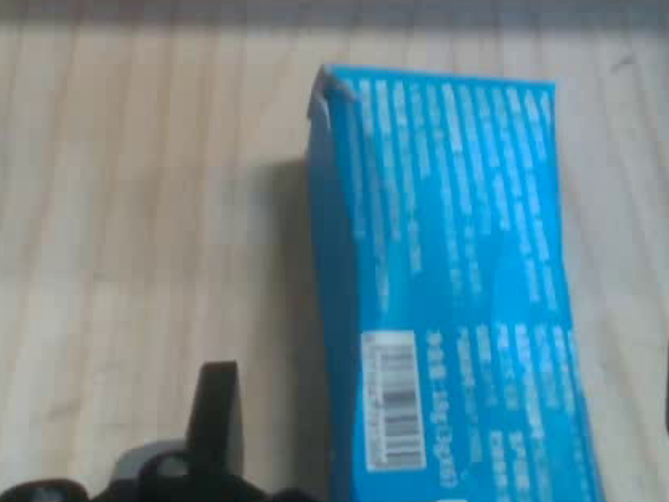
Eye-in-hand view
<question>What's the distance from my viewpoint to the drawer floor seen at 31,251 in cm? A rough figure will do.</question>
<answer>25 cm</answer>
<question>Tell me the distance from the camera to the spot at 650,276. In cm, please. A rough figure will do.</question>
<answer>26 cm</answer>
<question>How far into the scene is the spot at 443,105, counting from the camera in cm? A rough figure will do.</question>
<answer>23 cm</answer>
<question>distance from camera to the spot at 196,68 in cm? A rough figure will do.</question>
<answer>28 cm</answer>
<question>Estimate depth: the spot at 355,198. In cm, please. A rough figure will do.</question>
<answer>21 cm</answer>
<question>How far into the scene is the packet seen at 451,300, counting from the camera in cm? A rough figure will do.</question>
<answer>20 cm</answer>
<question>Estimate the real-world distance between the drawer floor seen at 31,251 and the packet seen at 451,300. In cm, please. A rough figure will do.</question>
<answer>12 cm</answer>
